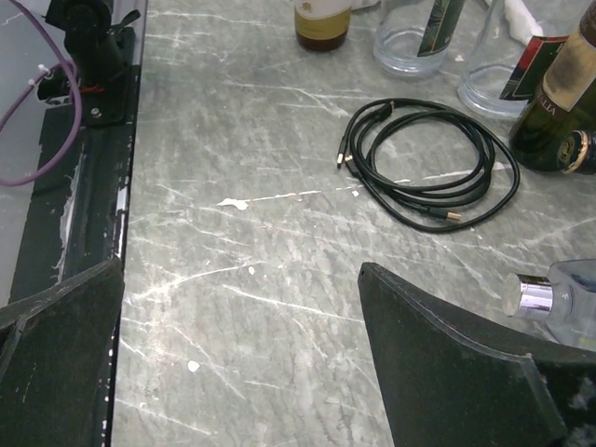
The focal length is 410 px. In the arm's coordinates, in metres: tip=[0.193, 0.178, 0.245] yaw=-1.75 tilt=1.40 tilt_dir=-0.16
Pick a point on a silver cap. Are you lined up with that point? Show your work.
Silver cap: pixel (527, 289)
Spot straight below the gripper: (274, 380)
Offset right in the image ≈ 0.189 m
Offset up in the image ≈ 0.046 m
Image right, in the arm's axes = (cos(yaw), sin(yaw)) = (cos(-1.75), sin(-1.75)) = (-0.178, -0.984)
Image up, in the arm's axes = (-sin(yaw), cos(yaw)) = (0.984, -0.178)
Move = offset right * image right + offset up * image up = 0.189 * (-0.178, -0.984) + 0.046 * (0.984, -0.178) = (0.012, -0.194) m
Target = tip + move = (0.193, 0.178) + (0.012, -0.194) = (0.205, -0.016) m
Length of the move = sqrt(0.012^2 + (-0.194)^2) = 0.194 m
Lined up (within 0.02 m)? 0.194 >= 0.02, so no
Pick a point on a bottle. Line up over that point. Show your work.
Bottle: pixel (588, 92)
Spot straight below the gripper: (274, 380)
Offset right in the image ≈ 0.278 m
Offset up in the image ≈ 0.210 m
Image right, in the arm's axes = (cos(yaw), sin(yaw)) = (cos(-1.75), sin(-1.75)) = (-0.178, -0.984)
Image up, in the arm's axes = (-sin(yaw), cos(yaw)) = (0.984, -0.178)
Move = offset right * image right + offset up * image up = 0.278 * (-0.178, -0.984) + 0.210 * (0.984, -0.178) = (0.157, -0.311) m
Target = tip + move = (0.193, 0.178) + (0.157, -0.311) = (0.350, -0.133) m
Length of the move = sqrt(0.157^2 + (-0.311)^2) = 0.348 m
Lined up before moving (within 0.02 m)? 0.348 >= 0.02, so no
